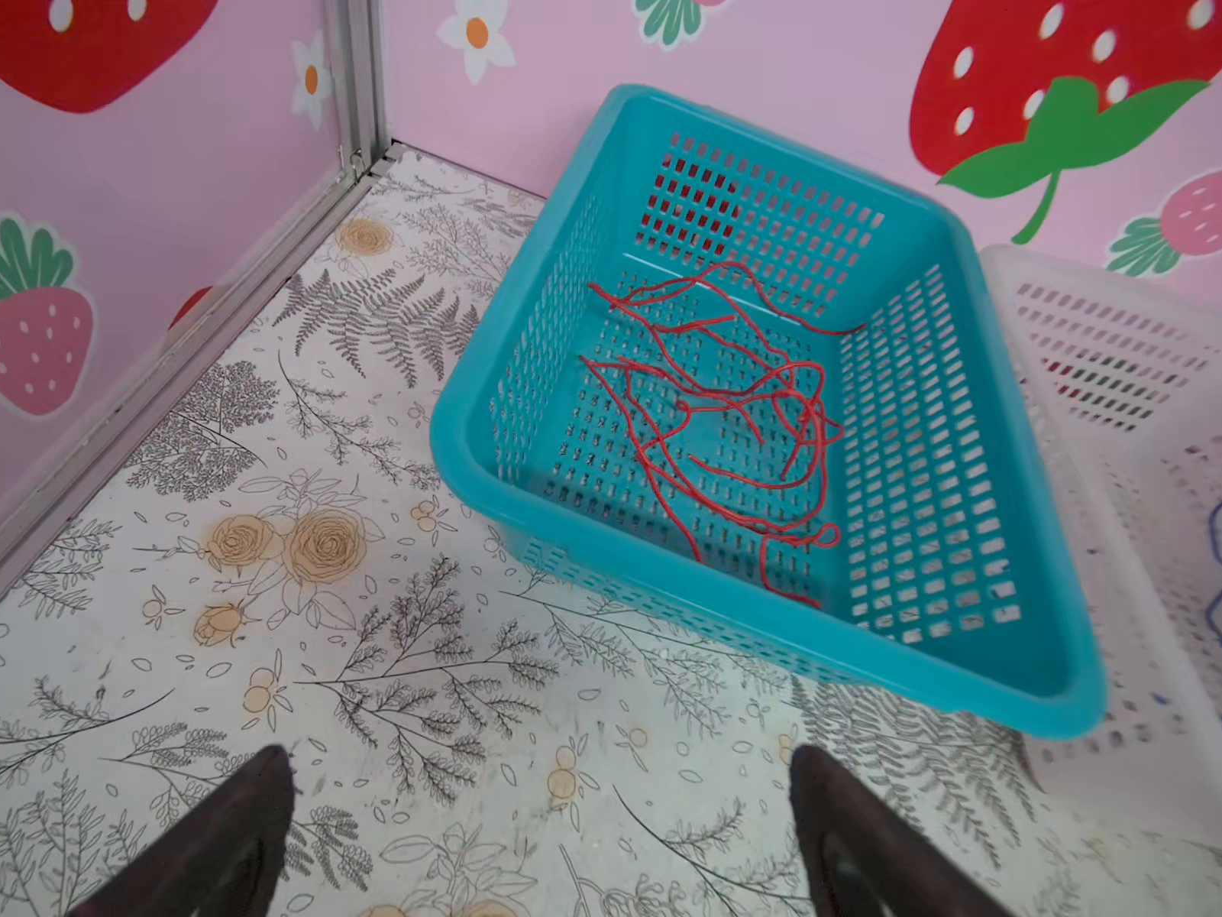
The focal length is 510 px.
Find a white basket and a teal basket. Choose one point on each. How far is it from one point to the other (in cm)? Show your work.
White basket: pixel (1125, 428), depth ≈ 41.2 cm
Teal basket: pixel (952, 619), depth ≈ 23.3 cm
Offset across the image ≈ 29.8 cm
Depth offset = 41.2 - 23.3 = 17.9 cm
Straight-line distance = √(offset across the image² + depth offset²) = √(29.8² + 17.9²) = 34.8 cm
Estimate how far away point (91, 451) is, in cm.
28.8
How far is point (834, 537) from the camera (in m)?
0.318
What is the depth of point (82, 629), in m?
0.224
